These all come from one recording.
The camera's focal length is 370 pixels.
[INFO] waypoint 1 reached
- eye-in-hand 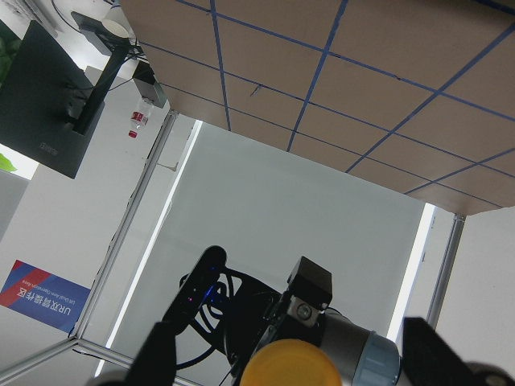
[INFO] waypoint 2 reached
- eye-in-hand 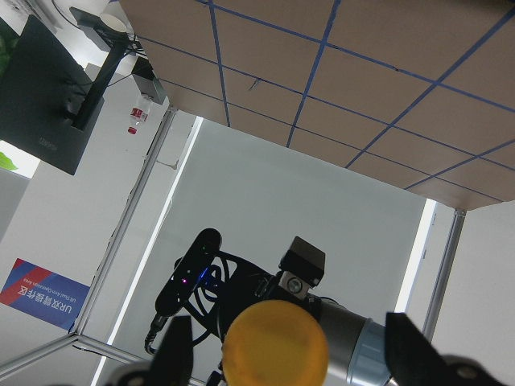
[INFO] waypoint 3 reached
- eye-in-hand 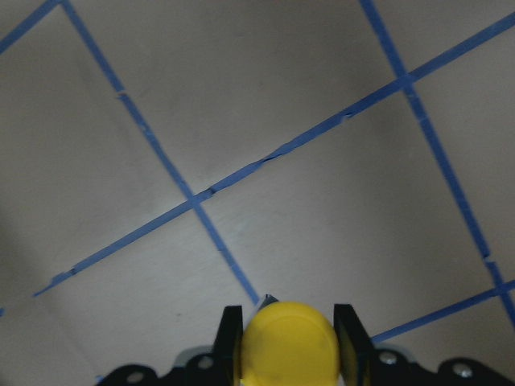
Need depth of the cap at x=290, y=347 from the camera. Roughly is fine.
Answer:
Its depth is about 14 centimetres.
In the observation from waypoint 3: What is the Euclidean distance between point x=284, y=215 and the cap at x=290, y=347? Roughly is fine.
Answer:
My estimate is 26 centimetres.
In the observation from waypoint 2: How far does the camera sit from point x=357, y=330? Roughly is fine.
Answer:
It's roughly 41 centimetres from the lens.
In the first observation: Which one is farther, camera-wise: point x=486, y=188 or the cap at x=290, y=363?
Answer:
point x=486, y=188
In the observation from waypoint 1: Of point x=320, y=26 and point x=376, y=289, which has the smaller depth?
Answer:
That would be point x=320, y=26.
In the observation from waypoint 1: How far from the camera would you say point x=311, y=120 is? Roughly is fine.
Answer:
Approximately 110 centimetres.
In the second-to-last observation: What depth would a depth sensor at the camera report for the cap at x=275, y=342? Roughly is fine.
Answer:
That's 15 centimetres.
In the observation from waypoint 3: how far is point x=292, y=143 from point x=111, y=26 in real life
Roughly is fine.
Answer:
~21 centimetres
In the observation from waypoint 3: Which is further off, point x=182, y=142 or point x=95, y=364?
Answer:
Point x=95, y=364, it's more distant.
